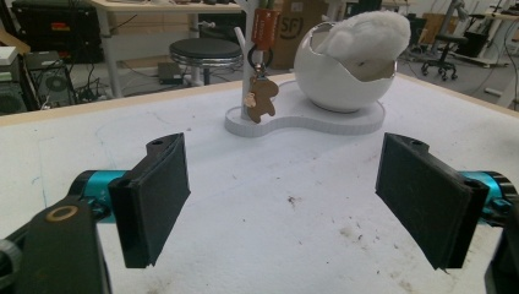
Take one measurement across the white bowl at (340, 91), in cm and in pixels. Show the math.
Actual size ~ 12.4 cm
Edges: (298, 48), (379, 97)
Size in pixels = sqrt((379 - 298)**2 + (97 - 48)**2) = 95 px
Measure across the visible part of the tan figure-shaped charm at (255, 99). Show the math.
Actual size ~ 2.9 cm
Edges: (245, 98), (270, 102)
Size in pixels = sqrt((270 - 245)**2 + (102 - 98)**2) = 25 px
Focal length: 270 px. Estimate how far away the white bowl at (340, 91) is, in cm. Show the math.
Distance = focal length * actual size / size in pixels = 270 * 12.4 / 95 = 35.2 cm
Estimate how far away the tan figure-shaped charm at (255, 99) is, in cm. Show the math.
Distance = focal length * actual size / size in pixels = 270 * 2.9 / 25 = 31.3 cm
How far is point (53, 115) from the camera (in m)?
0.320
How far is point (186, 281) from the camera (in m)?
0.166
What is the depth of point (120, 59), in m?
1.639
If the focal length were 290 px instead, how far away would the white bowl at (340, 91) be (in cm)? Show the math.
Distance = focal length * actual size / size in pixels = 290 * 12.4 / 95 = 37.9 cm
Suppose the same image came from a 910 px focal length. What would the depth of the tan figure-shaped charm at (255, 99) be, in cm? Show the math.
Distance = focal length * actual size / size in pixels = 910 * 2.9 / 25 = 105.6 cm
